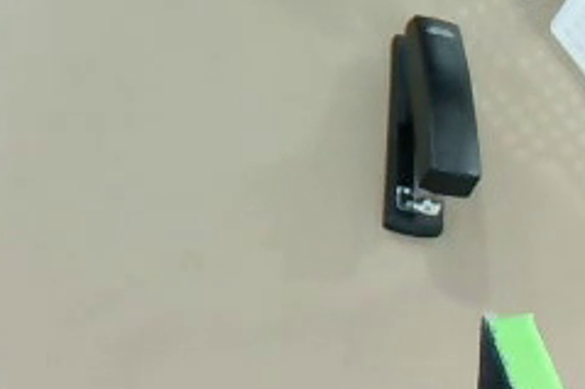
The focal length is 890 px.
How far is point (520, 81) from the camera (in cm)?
51.2
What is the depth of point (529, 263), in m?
0.460
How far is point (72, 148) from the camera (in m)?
0.454
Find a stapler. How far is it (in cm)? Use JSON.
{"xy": [434, 125], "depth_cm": 42.6}
